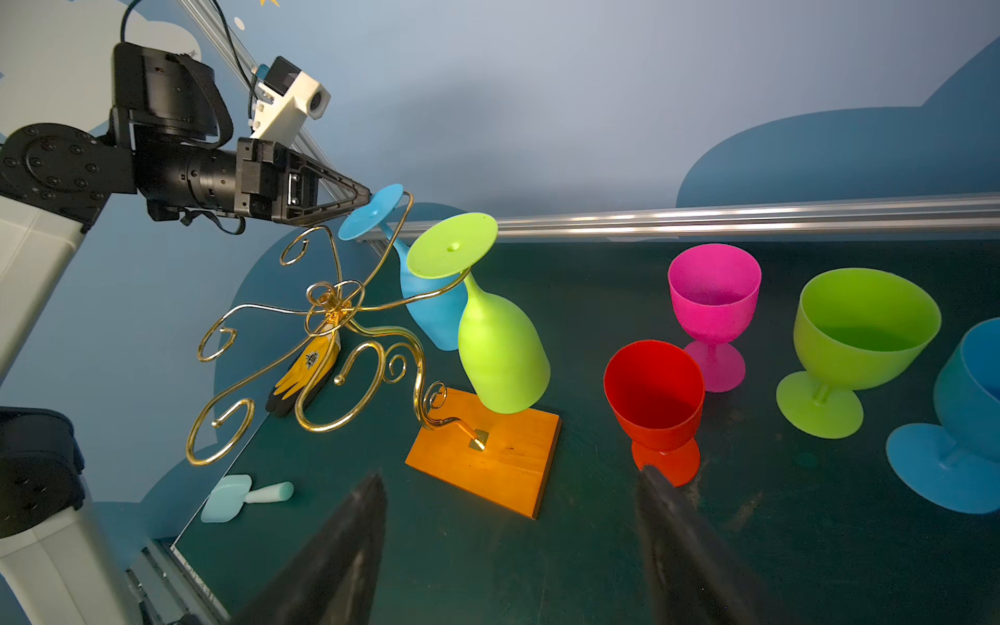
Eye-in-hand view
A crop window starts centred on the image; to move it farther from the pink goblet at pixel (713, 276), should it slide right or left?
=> left
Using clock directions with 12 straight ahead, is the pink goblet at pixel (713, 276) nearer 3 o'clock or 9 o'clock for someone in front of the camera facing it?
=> 9 o'clock
